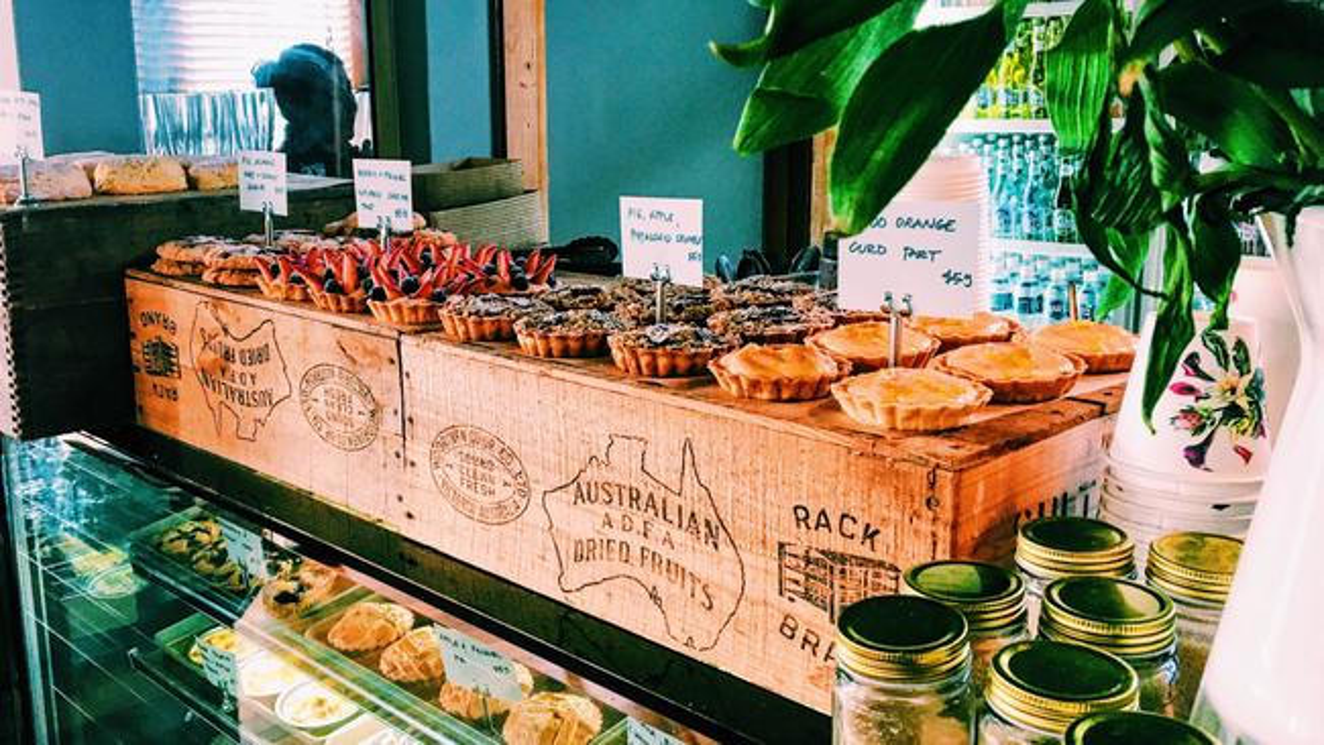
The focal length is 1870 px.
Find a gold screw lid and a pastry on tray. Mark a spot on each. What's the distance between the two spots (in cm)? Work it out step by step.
Gold screw lid: at (1058, 684), depth ≈ 93.8 cm
Pastry on tray: at (911, 399), depth ≈ 125.7 cm
Difference in the image plane ≈ 14.2 cm
Depth difference = 125.7 - 93.8 = 31.9 cm
Total distance = √(difference in the image plane² + depth difference²) = √(14.2² + 31.9²) = 34.9 cm
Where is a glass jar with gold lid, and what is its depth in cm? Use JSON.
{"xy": [1194, 597], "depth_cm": 103.3}
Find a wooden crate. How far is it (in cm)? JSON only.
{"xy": [711, 499], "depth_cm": 133.8}
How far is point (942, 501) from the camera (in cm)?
119.2
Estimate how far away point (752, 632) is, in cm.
132.6
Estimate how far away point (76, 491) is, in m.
1.99
